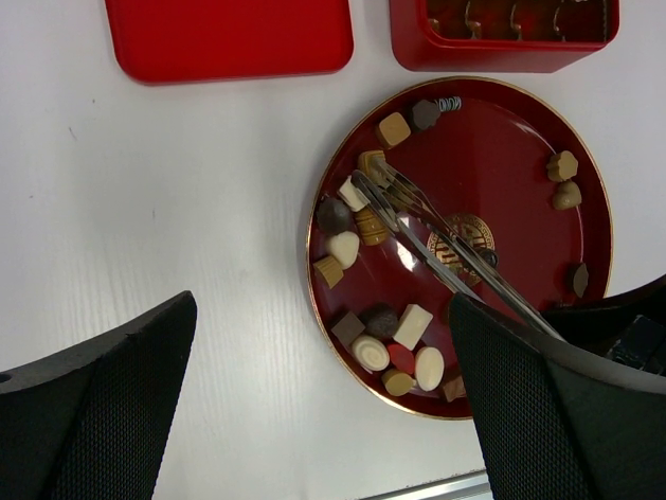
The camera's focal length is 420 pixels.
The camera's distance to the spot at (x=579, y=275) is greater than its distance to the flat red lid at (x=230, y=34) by 7.7cm.
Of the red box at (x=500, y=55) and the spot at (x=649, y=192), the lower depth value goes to the red box at (x=500, y=55).
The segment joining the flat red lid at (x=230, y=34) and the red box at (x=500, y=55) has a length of 22.2cm.
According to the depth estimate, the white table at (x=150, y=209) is 32.4cm from the camera.
